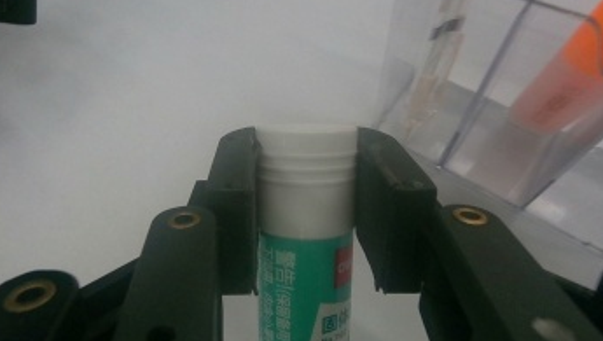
Along the camera's viewing axis, the orange marker at pixel (593, 49) is 4.5 inches out.
Out of the glue stick at pixel (304, 242) and the spot at pixel (229, 74), the one further from the camera is the spot at pixel (229, 74).
Depth-wise, of the spot at pixel (441, 133) and the spot at pixel (189, 35), the nearer is the spot at pixel (441, 133).
In camera coordinates, the spot at pixel (228, 6) has a depth of 10.9 inches.
From the lens, the spot at pixel (186, 72) is about 9.6 inches away.
